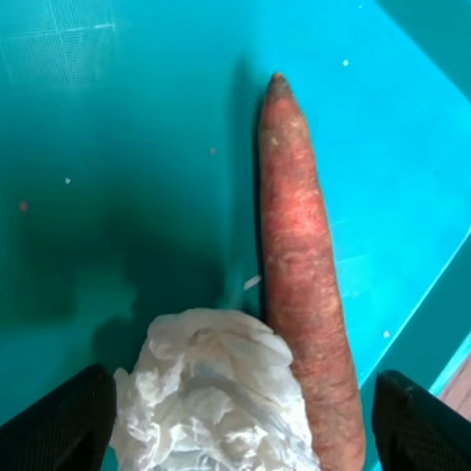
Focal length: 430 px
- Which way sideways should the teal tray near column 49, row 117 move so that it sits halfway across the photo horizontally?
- Right.
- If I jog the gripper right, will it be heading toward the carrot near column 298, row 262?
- Yes.
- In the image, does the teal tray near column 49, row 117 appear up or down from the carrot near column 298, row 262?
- Up.
